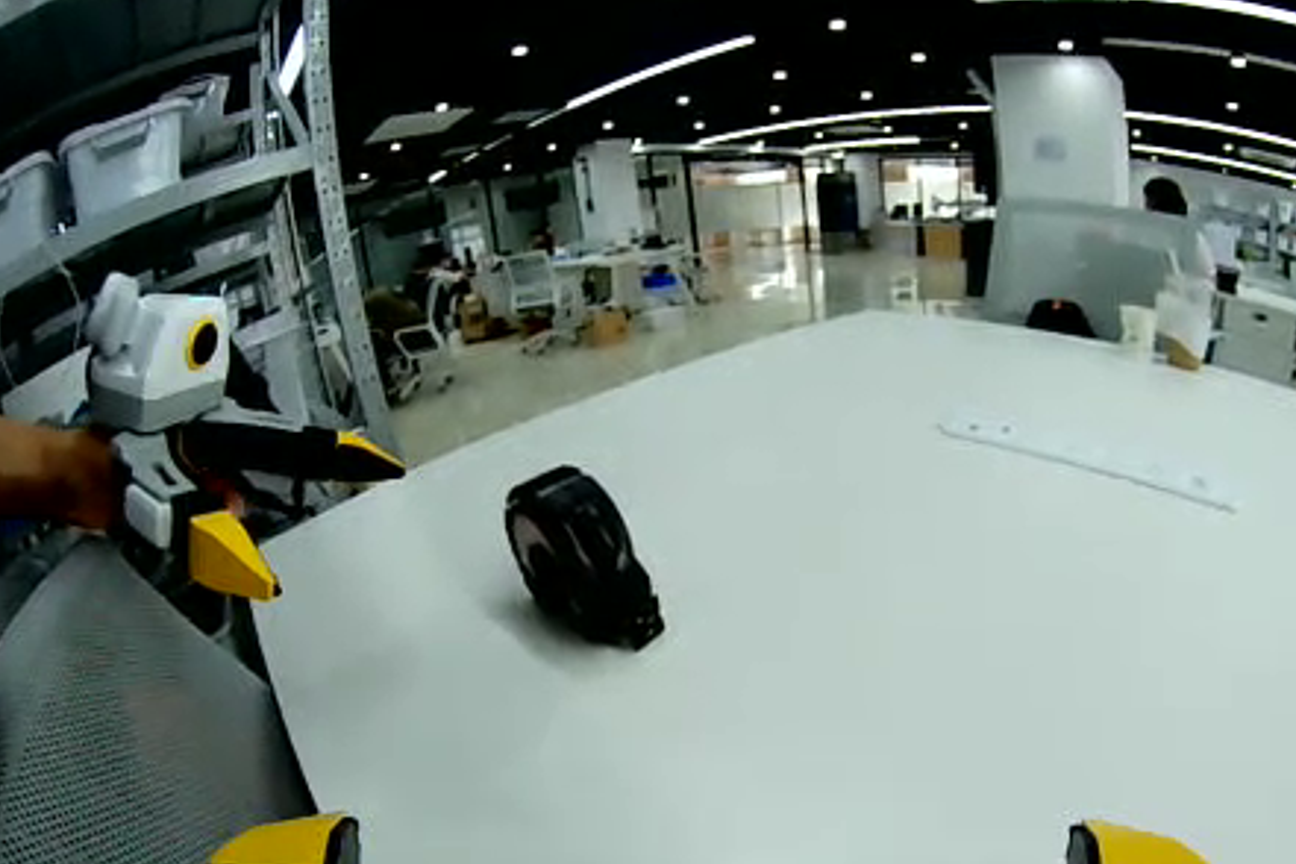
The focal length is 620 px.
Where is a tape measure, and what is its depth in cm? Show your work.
Position in the image: (571, 539)
Opposite edges: (541, 477), (614, 641)
Size in the image = √((614 − 541)² + (641 − 477)²) = 180 px
True size ≈ 9.9 cm
Depth = focal length × true size / size in the image = 620 × 9.9 / 180 = 34.1 cm
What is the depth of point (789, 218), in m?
4.75
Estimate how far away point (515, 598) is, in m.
0.40
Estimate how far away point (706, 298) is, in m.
4.58
